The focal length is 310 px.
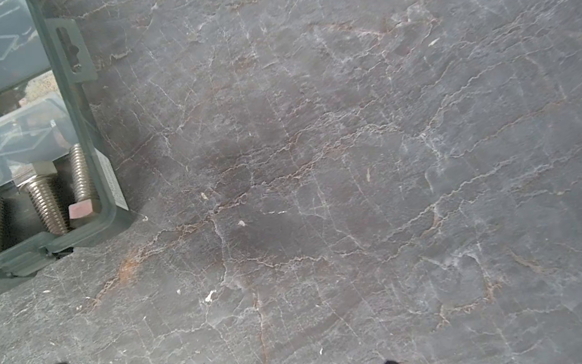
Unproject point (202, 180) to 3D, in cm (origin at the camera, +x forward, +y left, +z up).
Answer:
(20.0, 5.9, 0.1)

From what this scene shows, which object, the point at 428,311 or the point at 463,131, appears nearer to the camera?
the point at 428,311

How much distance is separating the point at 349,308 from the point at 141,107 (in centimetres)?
18.3

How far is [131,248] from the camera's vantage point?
0.602ft

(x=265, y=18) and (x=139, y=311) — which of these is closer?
(x=139, y=311)

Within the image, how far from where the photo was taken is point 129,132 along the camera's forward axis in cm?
20.1

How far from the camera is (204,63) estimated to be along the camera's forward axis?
220 mm

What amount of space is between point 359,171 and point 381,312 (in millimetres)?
83

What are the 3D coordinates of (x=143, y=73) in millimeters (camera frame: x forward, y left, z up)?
(211, 105, 72)

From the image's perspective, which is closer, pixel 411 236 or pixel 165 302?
pixel 165 302

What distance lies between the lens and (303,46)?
0.23 metres

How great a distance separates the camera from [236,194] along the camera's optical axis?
202 millimetres

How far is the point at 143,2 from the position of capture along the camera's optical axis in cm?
22.4

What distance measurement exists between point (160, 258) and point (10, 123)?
0.350 ft

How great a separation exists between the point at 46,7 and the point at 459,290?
33.6cm

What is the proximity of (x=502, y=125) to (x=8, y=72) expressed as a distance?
0.33 meters

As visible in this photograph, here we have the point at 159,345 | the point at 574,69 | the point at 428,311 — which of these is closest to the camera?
the point at 159,345

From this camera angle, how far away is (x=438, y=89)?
238 mm

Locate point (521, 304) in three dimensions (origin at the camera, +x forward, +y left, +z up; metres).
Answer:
(0.212, -0.132, -0.069)

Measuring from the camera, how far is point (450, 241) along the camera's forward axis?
215 millimetres

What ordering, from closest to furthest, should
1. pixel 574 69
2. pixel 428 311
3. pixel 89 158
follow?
pixel 89 158, pixel 428 311, pixel 574 69

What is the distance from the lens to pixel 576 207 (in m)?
0.23

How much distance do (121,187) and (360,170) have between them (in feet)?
0.52
